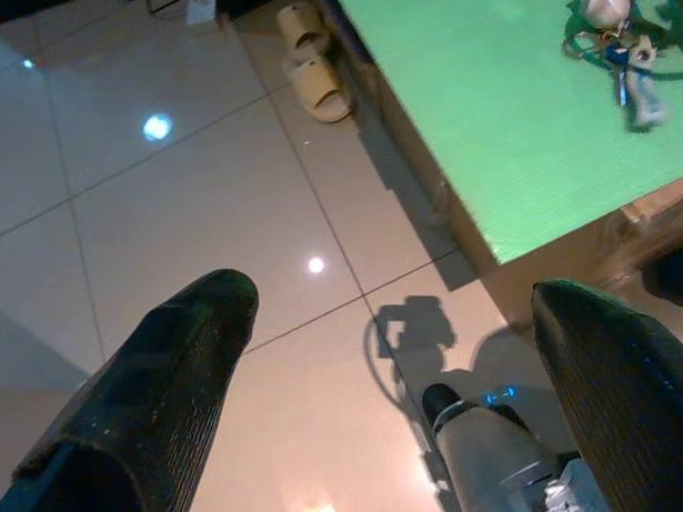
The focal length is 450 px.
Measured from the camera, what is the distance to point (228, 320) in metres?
0.09

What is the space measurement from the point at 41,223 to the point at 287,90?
65.3 cm

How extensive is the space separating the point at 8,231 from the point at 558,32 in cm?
121.4

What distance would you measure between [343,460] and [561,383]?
756 millimetres

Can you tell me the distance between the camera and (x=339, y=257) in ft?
2.93

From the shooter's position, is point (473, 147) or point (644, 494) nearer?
point (644, 494)

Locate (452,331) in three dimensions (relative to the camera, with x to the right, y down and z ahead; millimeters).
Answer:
(200, 137, 807)

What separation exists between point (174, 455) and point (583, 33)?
1.182ft

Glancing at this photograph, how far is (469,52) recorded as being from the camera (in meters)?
0.32

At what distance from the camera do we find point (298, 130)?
3.316 ft

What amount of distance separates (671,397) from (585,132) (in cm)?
27.0

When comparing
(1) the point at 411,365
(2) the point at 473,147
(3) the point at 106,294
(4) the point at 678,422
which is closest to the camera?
(4) the point at 678,422

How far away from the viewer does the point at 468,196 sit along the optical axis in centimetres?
28.5

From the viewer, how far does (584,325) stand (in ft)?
0.26

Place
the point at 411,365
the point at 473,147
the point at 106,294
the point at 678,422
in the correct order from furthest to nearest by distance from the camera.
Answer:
the point at 106,294, the point at 411,365, the point at 473,147, the point at 678,422

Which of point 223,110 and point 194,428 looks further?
point 223,110

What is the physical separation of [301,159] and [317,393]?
490 millimetres

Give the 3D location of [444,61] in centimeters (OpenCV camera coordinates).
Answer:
(7.4, -13.9, 32.1)

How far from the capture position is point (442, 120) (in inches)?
12.02

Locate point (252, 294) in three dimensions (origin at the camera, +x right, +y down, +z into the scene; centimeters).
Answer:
(-2.0, 0.9, 10.3)

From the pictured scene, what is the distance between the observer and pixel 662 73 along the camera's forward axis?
11.37 inches

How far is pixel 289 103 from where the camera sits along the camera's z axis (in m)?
1.04
